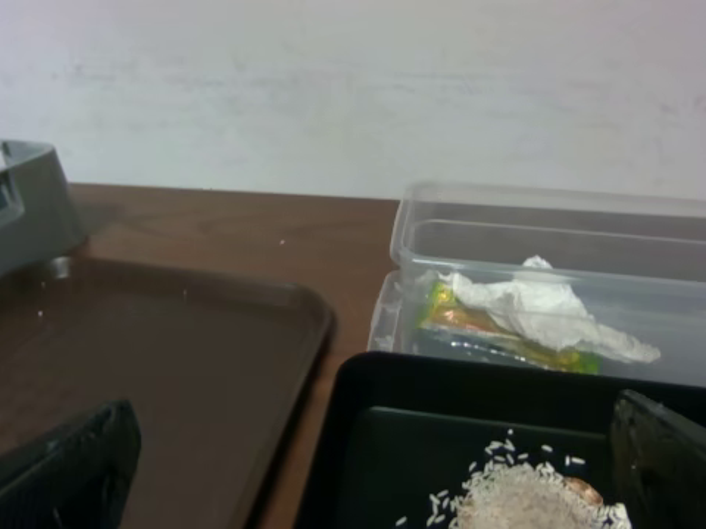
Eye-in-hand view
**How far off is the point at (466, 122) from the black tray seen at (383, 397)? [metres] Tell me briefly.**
Roughly 0.374 metres in a straight line.

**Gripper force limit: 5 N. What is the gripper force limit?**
The gripper force limit is 5 N.

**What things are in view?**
Trays, clear plastic containers, a wrapper, crumpled tissue, white grains, a grey object and gripper fingers.

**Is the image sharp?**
No, the image looks somewhat soft and blurry.

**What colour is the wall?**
The wall is white.

